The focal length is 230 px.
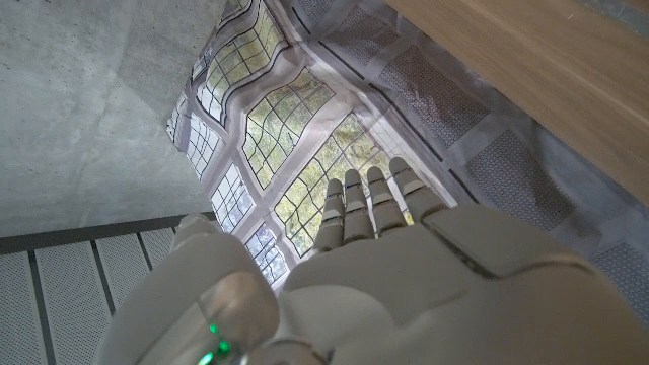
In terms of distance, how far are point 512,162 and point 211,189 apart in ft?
2.970

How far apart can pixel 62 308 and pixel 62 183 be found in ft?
1.641

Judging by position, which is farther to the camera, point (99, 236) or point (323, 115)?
point (99, 236)

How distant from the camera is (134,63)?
0.823 meters

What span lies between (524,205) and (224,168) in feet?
2.722

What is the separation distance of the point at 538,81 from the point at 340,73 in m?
0.377

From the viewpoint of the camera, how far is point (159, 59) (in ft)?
2.821

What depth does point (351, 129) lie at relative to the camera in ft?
1.680

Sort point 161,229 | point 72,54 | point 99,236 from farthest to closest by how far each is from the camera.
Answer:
point 161,229
point 99,236
point 72,54

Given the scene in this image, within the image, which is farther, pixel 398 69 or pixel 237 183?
pixel 237 183

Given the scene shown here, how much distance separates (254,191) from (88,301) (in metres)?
1.021

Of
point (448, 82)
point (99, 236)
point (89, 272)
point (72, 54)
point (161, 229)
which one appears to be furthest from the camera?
point (161, 229)

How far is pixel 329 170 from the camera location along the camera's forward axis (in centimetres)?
54.7

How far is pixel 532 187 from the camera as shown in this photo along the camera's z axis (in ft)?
1.317

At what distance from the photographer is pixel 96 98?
834 millimetres

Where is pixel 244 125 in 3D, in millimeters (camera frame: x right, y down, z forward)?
(-226, -176, 685)

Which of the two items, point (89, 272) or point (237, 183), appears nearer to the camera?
point (237, 183)

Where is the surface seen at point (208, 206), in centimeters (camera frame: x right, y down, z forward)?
(-86.7, 13.0, 176.3)

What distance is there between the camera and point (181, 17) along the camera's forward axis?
2.644ft

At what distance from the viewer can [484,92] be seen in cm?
44.0

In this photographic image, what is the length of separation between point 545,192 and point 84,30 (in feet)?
4.056

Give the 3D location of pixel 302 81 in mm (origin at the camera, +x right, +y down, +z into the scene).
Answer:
(-46, -270, 622)

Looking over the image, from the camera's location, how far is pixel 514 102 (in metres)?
0.418
